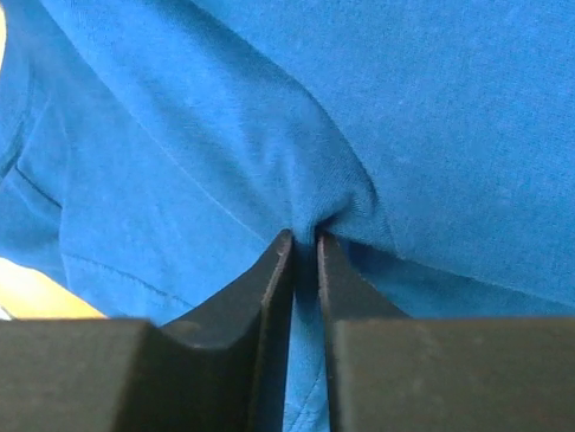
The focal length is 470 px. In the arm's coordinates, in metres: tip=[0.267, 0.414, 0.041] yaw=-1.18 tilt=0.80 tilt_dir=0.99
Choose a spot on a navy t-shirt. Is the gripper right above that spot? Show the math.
Navy t-shirt: at (447, 82)
Where the gripper would land: (318, 233)
Offset right in the picture ≈ 0.040 m
Offset up in the picture ≈ 0.050 m
Picture right, in the arm's axes = (cos(yaw), sin(yaw)) = (cos(-1.18), sin(-1.18)) = (0.381, -0.925)
Picture up, in the arm's axes = (-sin(yaw), cos(yaw)) = (0.925, 0.381)
Move = offset right · picture right + offset up · picture up = 0.040 · (0.381, -0.925) + 0.050 · (0.925, 0.381) = (0.061, -0.018) m
New position = tip + move = (0.267, 0.414) + (0.061, -0.018) = (0.328, 0.396) m
Distance to move = √(0.061² + (-0.018)²) = 0.064 m
Lined up (within 0.02 m)? 0.064 ≥ 0.02, so no
